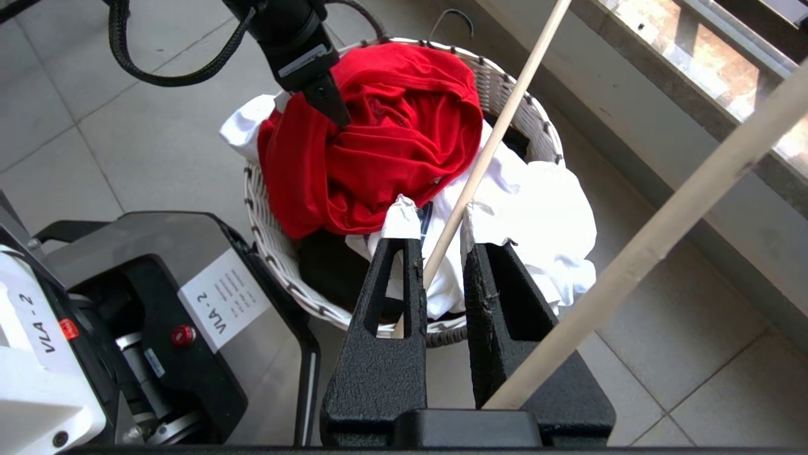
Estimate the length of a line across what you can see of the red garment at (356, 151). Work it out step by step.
Actual span ≈ 26.5 cm
Edge pixels: (275, 216), (465, 66)
Apparent span = √((465 - 275)² + (216 - 66)²) = 242 px
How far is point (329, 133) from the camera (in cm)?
39.7
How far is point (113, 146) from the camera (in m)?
0.92
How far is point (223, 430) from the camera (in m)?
0.50
